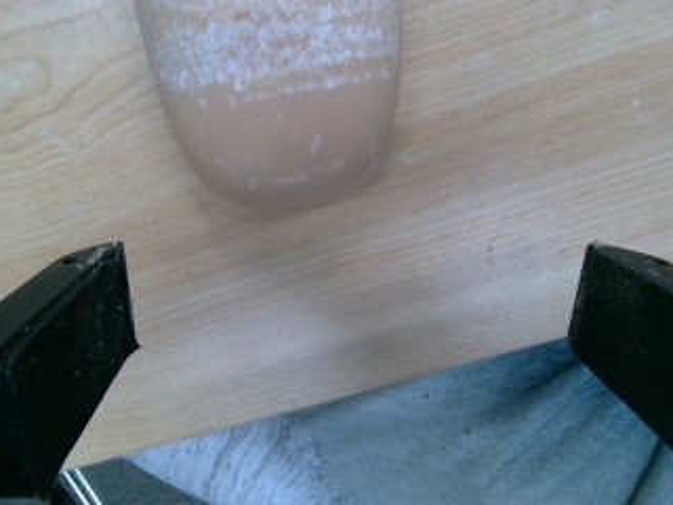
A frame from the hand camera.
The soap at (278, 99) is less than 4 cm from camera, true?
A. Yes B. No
B
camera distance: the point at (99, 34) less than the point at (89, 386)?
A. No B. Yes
A
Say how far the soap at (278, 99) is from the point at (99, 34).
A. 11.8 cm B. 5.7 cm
B
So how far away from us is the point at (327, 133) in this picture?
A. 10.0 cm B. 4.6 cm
A
